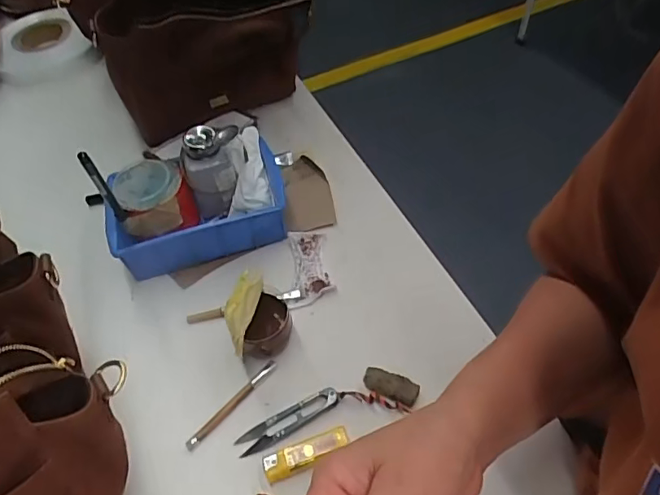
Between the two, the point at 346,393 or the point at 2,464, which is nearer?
the point at 2,464

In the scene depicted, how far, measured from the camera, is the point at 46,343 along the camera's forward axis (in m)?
0.428

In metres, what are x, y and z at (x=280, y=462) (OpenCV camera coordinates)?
(-0.044, 0.189, 0.451)

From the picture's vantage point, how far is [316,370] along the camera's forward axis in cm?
51.4

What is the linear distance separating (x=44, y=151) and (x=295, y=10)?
597 mm

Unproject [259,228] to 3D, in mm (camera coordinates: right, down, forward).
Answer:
(-82, -22, 588)

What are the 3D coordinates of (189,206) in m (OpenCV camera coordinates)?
(-0.163, -0.047, 0.589)

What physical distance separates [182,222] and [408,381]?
0.311 meters

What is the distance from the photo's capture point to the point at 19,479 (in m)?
0.334

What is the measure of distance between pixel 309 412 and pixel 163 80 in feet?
1.574

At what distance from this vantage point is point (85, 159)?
48.1 cm

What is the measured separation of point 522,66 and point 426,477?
516mm

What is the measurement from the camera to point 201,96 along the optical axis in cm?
73.8

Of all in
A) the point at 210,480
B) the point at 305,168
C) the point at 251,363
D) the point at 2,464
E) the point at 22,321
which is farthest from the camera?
the point at 305,168

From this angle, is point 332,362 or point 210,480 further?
point 332,362

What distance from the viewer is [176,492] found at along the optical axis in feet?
1.481

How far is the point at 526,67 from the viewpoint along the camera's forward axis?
612mm

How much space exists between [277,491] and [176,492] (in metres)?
0.091

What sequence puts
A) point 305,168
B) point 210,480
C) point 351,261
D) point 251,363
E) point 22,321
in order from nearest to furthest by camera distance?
point 22,321, point 210,480, point 251,363, point 351,261, point 305,168

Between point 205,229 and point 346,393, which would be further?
point 205,229

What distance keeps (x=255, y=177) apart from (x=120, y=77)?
9.72 inches

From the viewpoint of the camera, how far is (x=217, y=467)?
0.460 m

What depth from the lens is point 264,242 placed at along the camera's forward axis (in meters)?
0.613
